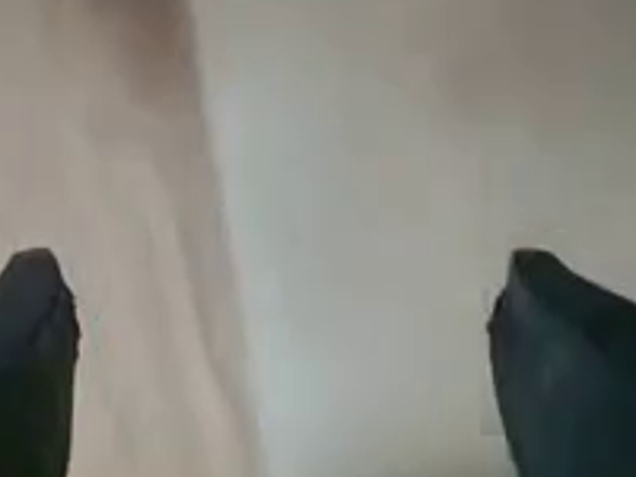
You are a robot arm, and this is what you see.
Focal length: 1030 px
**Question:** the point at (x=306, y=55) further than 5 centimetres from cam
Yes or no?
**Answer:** Yes.

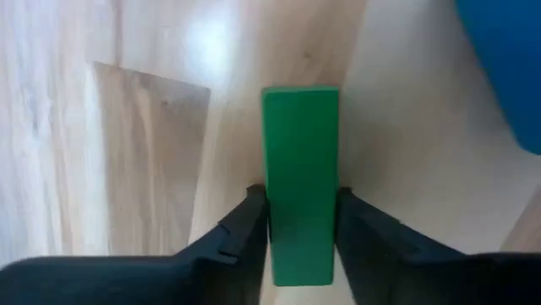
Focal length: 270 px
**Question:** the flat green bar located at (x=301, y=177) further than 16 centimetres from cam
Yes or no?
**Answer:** No.

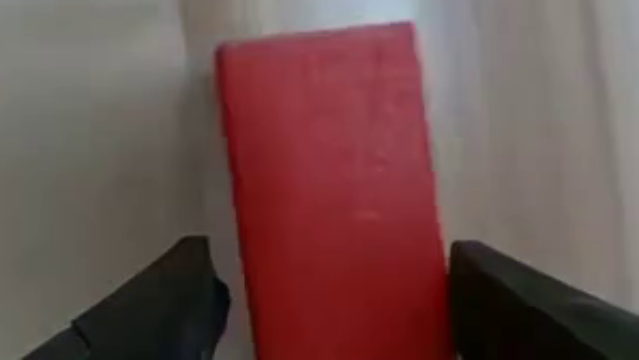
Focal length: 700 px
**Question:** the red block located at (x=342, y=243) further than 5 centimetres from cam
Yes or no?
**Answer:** Yes.

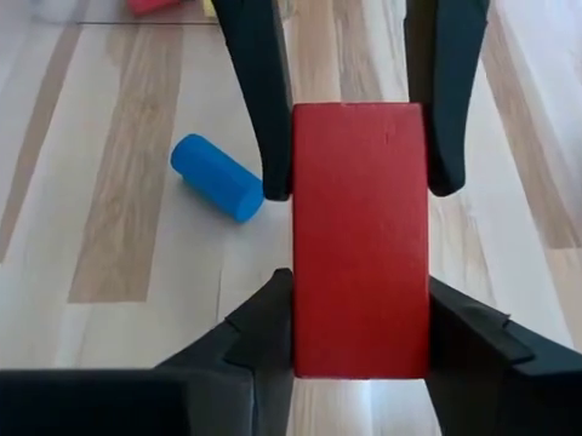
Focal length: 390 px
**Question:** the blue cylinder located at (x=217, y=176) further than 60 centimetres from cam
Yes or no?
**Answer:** No.

